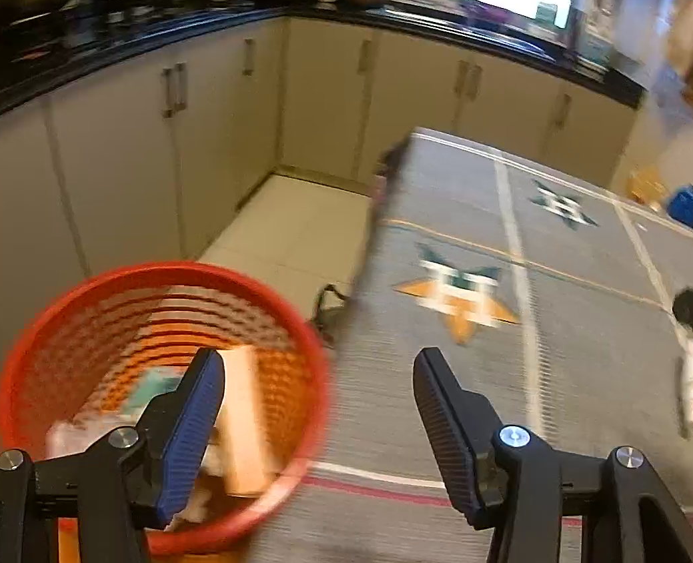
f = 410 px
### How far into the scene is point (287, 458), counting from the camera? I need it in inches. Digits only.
8.4

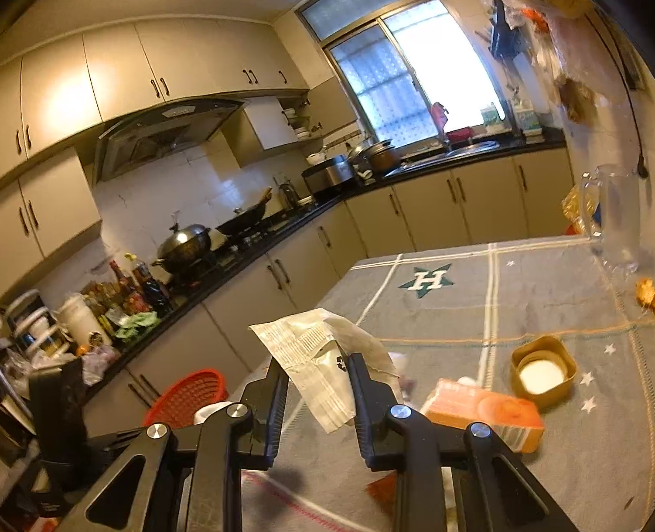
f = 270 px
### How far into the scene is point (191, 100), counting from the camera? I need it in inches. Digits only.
40.0

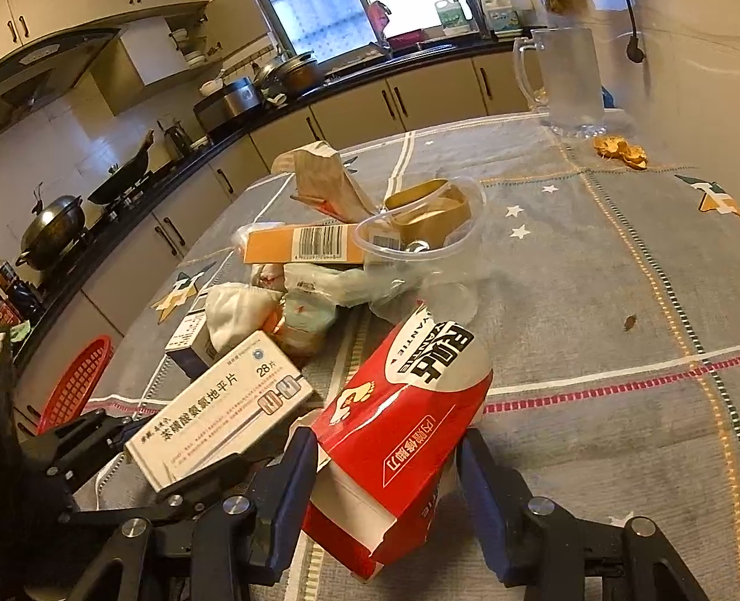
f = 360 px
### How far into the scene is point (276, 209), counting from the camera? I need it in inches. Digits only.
19.4

